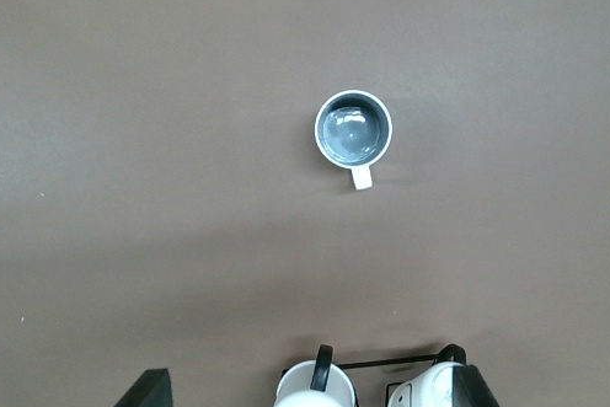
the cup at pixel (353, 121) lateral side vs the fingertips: right
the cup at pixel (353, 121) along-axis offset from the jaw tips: 43.2 centimetres
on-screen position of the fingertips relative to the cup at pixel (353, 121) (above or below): below
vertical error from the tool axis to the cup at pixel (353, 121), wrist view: up: 10.9 centimetres
